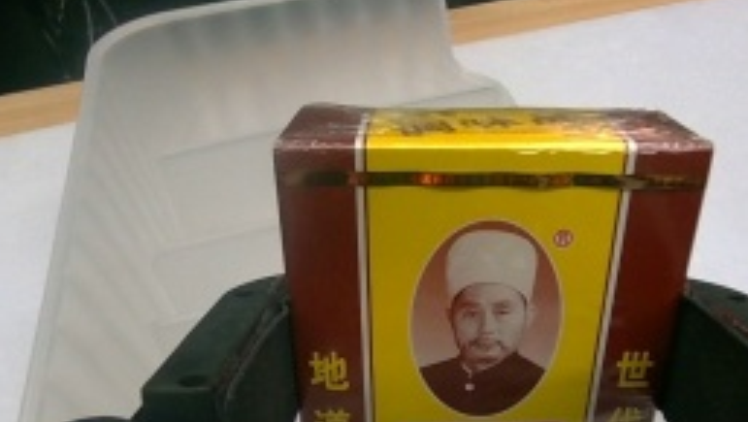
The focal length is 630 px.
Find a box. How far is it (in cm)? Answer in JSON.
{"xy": [490, 225], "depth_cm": 8.1}
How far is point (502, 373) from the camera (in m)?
0.09
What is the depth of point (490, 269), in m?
0.08
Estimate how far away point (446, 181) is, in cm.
7.9
